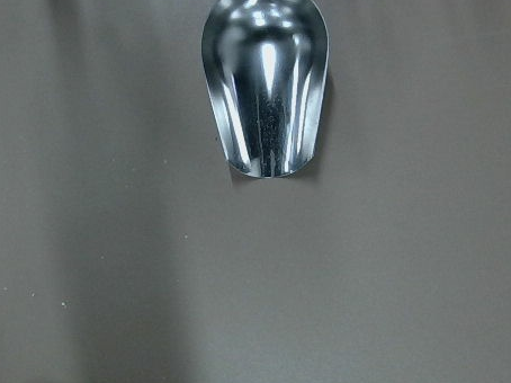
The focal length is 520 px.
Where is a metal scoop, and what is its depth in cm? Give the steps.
Position in the image: (265, 39)
Endpoints: (203, 38), (328, 38)
Size in pixels = 328 - 203 = 125 px
Actual size ~ 9.4 cm
Distance = focal length * actual size / size in pixels = 520 * 9.4 / 125 = 39.1 cm
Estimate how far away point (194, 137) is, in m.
0.43
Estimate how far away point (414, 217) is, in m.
0.41
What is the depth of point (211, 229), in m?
0.42
